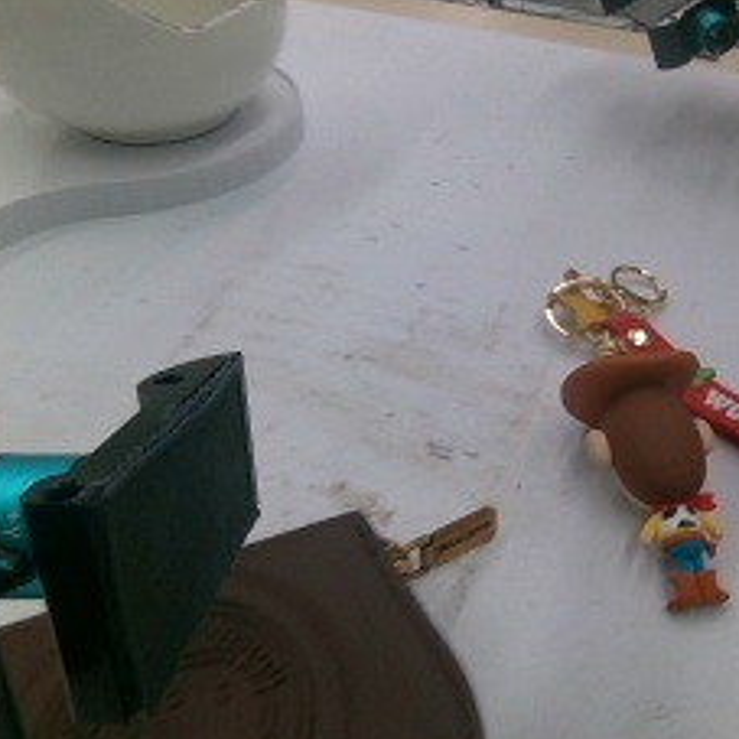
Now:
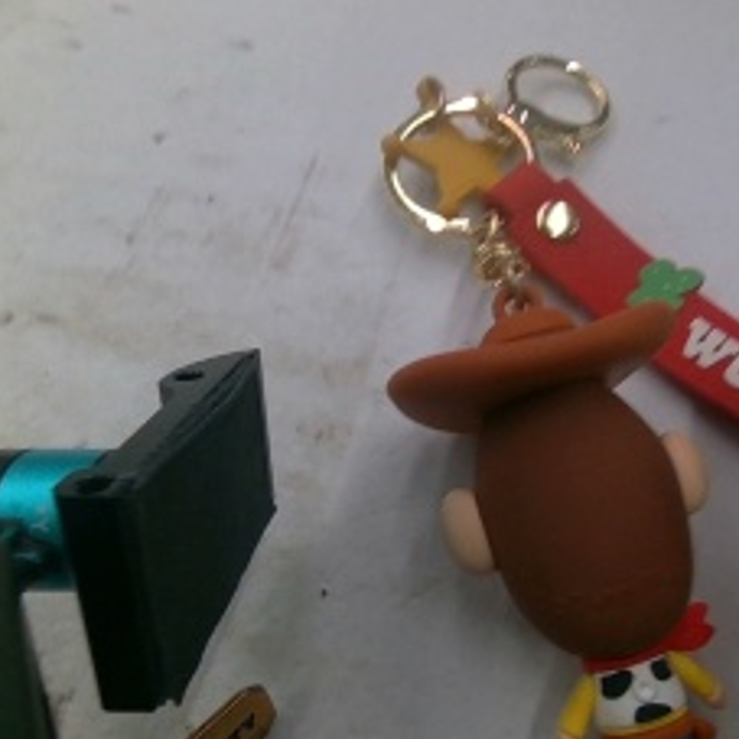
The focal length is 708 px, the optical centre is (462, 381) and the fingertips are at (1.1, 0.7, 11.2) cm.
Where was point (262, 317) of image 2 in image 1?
[481, 369]
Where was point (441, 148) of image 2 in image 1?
[577, 301]
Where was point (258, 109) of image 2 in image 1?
[474, 277]
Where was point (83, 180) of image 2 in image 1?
[382, 301]
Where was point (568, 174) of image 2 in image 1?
[644, 318]
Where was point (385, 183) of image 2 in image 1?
[543, 317]
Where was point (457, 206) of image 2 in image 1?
[585, 329]
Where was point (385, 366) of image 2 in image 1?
[547, 396]
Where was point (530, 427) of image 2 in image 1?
[631, 399]
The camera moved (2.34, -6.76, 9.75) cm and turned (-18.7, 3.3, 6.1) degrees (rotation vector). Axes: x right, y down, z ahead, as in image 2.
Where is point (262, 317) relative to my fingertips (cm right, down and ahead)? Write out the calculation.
In image 1: (481, 369)
Lens distortion: small
Without the rotation = (481, 369) rotated by (18.7, -3.3, -6.1) degrees = (425, 128)
Parallax in y = 128 - 317 = -189 px
Pixels from centre = 128 - 381 = -253 px
Depth = (focal length × move down - pixels from centre × move ahead) / parallax = (708 × (-6.76) - (-253) × 9.75) / (-189) = (-4786.08 - (-2466.75)) / (-189) = -2319.33 / (-189) = 12.3 cm
Right of the camera = (x - centre x) × depth / focal length = (262 - 462) × 12.3 / 708 = -3.5 cm
Down from the camera = (y - centre y) × depth / focal length = (317 - 381) × 12.3 / 708 = -1.1 cm
Offset = (right, down, depth) - fingertips = (-3.5, -1.1, 12.3) - (1.1, 0.7, 11.2) = (-4.6, -1.8, 1.1) cm
Between the fingers? no
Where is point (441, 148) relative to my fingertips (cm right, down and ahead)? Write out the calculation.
In image 1: (577, 301)
Lens distortion: small
Without the rotation = (577, 301) rotated by (18.7, -3.3, -6.1) degrees = (521, 39)
Parallax in y = 39 - 148 = -109 px
Pixels from centre = 39 - 381 = -342 px
Depth = (focal length × move down - pixels from centre × move ahead) / parallax = (708 × (-6.76) - (-342) × 9.75) / (-109) = (-4786.08 - (-3334.5)) / (-109) = -1451.58 / (-109) = 13.3 cm
Right of the camera = (x - centre x) × depth / focal length = (441 - 462) × 13.3 / 708 = -0.4 cm
Down from the camera = (y - centre y) × depth / focal length = (148 - 381) × 13.3 / 708 = -4.4 cm
Offset = (right, down, depth) - fingertips = (-0.4, -4.4, 13.3) - (1.1, 0.7, 11.2) = (-1.5, -5.1, 2.1) cm
Between the fingers? no
